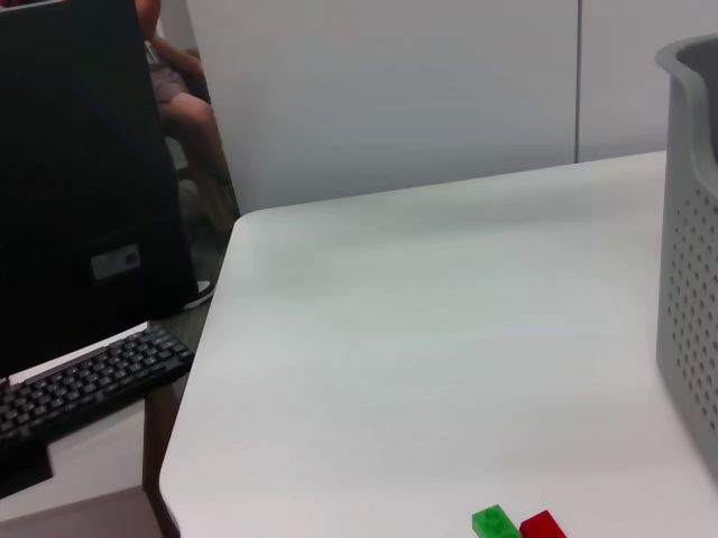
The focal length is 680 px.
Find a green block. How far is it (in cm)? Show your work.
Pixel: (495, 520)
Edge pixels: (472, 521), (509, 521)
Span in the image = 509 - 472 = 37 px
True span ≈ 1.8 cm
Distance = focal length · true span / span in the image = 680 · 1.8 / 37 = 33.1 cm
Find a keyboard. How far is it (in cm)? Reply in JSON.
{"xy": [43, 408], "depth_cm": 76.8}
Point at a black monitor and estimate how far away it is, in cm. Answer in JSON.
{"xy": [95, 262], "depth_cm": 70.5}
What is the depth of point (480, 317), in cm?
49.8
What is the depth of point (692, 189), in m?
0.327
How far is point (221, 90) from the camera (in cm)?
72.6
